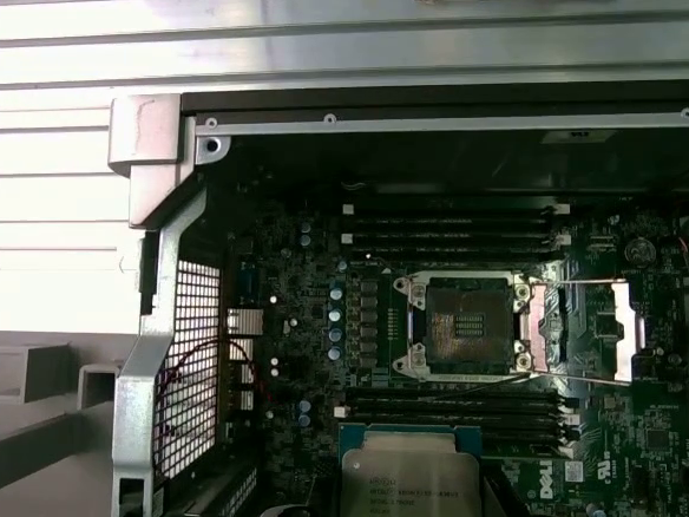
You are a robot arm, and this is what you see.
From where this photo was taken, how far away is the spot at pixel (x=11, y=506), in centimetres? Leave out the unit. Answer: 33.7
So is the spot at pixel (x=78, y=511) further from the camera than 14 cm, would you say? Answer: Yes.
Who's closer to the camera, the spot at pixel (x=638, y=505) or the spot at pixel (x=96, y=322)? Answer: spot at pixel (x=638, y=505)
Quick one: the spot at pixel (x=81, y=221) or the spot at pixel (x=260, y=142), which is farther out from the camera? Answer: spot at pixel (x=81, y=221)
Camera distance of the spot at pixel (x=607, y=89), in centimetres? Leave out the unit. Answer: 17.9
The spot at pixel (x=638, y=505) is how far from the spot at pixel (x=78, y=511), in centimetres? Leave out the unit. Answer: 38.8
